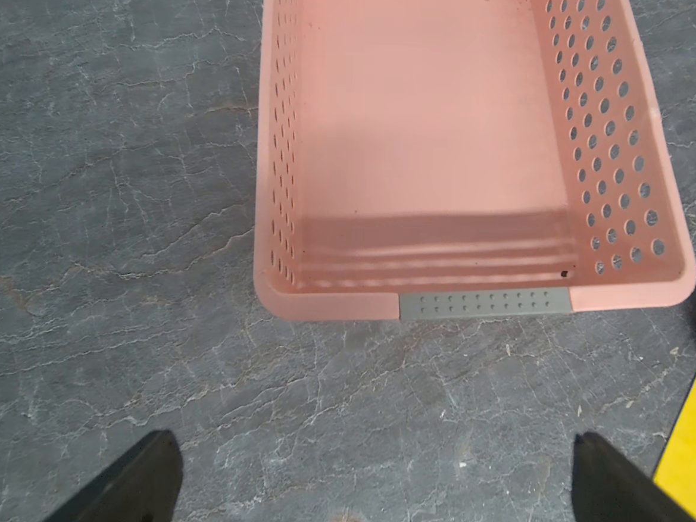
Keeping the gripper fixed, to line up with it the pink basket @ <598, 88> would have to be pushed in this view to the left.
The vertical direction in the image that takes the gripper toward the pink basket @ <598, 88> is up.
